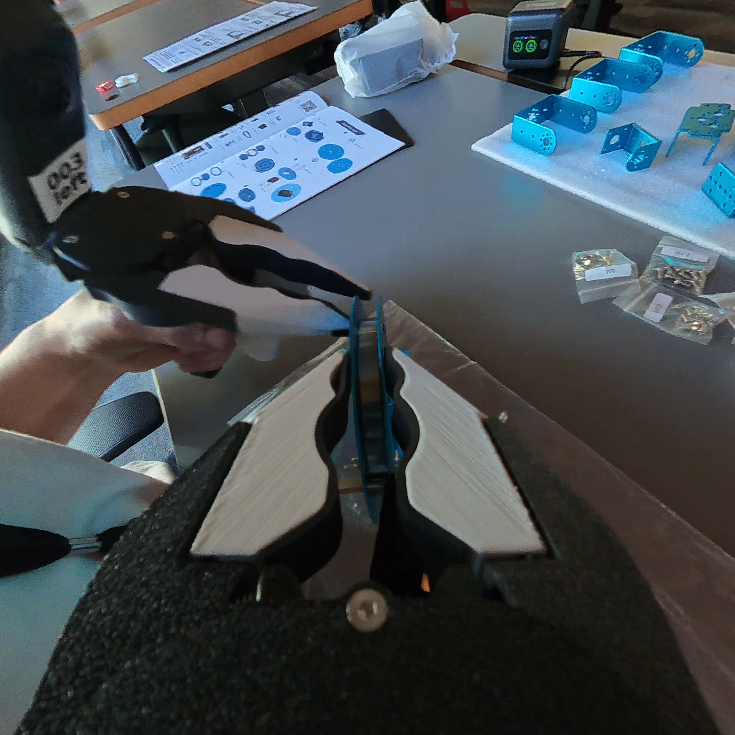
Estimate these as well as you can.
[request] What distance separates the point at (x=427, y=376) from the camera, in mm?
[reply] 113 mm
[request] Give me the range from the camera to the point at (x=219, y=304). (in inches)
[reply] 7.1 in
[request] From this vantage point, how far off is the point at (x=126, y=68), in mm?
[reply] 1007 mm
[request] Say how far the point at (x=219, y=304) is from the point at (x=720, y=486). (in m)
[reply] 0.287 m
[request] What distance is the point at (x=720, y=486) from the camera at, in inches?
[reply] 7.4 in
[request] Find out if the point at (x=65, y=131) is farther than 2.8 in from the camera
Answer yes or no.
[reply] yes
